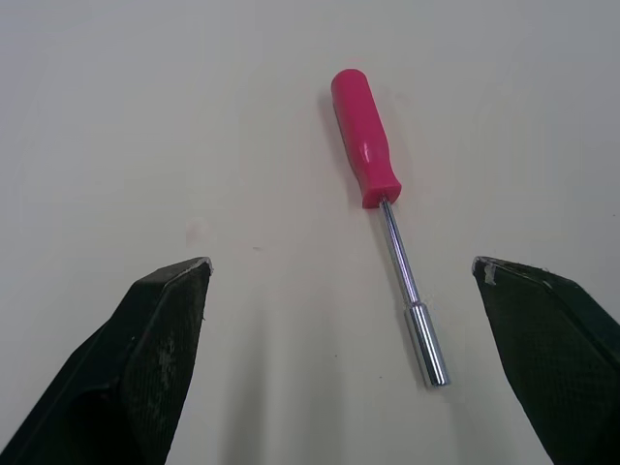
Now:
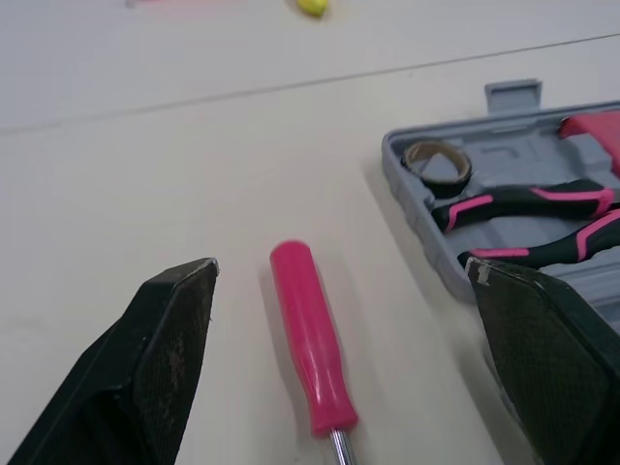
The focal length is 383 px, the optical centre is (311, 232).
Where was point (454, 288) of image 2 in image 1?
out of view
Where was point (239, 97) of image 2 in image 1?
out of view
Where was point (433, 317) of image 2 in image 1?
out of view
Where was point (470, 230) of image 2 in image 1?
out of view
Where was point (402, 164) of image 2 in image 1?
out of view
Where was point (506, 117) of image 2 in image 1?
out of view
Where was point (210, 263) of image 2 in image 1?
on the gripper
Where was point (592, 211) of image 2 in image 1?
out of view
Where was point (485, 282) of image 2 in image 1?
on the gripper
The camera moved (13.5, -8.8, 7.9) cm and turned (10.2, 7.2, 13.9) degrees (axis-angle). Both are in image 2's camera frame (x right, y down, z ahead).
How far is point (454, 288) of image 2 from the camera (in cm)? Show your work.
Same point in image 1: out of view, so can't triangulate
Estimated depth: about 17.7 cm
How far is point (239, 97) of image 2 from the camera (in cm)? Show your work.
Same point in image 1: out of view, so can't triangulate
Estimated depth: about 30.8 cm
